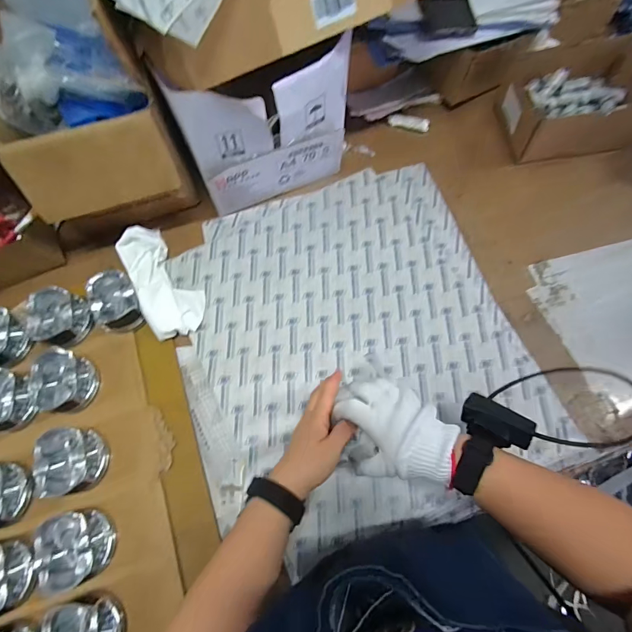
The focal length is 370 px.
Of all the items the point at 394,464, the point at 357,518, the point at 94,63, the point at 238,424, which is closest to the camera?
the point at 394,464

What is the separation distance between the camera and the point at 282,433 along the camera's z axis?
487 millimetres

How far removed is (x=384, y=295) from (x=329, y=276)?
0.090 metres

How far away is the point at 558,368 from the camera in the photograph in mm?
518

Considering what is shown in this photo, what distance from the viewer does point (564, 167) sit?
624mm

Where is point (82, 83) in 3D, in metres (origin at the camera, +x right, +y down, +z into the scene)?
(-0.311, -0.308, 0.505)

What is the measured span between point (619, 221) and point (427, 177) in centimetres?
30.2

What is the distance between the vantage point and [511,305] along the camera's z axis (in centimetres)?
56.4

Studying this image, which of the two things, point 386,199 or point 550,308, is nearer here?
point 550,308

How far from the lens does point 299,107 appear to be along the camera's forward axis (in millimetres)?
509

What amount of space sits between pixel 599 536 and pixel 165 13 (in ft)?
2.074

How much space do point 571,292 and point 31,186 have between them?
2.512 feet

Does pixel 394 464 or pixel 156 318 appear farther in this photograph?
pixel 156 318

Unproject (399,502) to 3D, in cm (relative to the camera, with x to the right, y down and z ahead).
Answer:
(10.6, 23.6, 45.5)

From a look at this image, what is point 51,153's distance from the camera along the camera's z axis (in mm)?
458

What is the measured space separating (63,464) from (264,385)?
0.272 m

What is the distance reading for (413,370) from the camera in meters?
0.514

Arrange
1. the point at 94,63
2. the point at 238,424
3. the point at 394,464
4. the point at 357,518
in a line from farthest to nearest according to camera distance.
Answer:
the point at 94,63, the point at 238,424, the point at 357,518, the point at 394,464

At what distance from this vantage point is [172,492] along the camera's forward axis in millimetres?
471

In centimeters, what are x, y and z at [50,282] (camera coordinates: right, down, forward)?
(-42.8, -5.3, 59.8)

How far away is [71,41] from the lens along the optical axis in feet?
1.850

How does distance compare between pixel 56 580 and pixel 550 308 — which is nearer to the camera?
pixel 56 580

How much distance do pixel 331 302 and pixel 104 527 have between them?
1.368 feet
